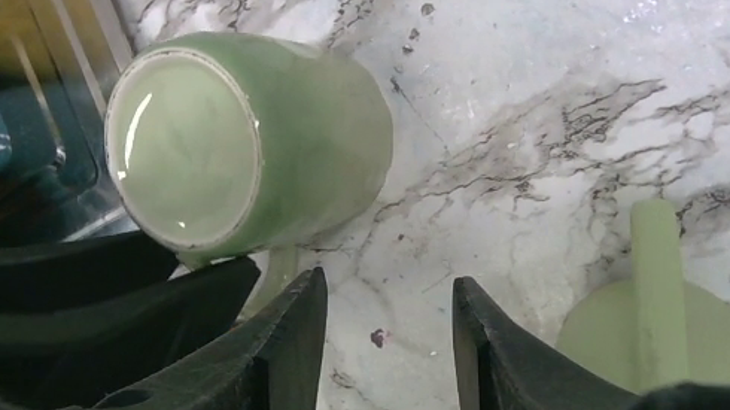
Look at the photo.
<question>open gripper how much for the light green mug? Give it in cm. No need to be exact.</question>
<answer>8</answer>
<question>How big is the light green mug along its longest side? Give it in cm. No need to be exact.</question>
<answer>11</answer>
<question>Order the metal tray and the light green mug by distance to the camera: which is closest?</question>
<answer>light green mug</answer>
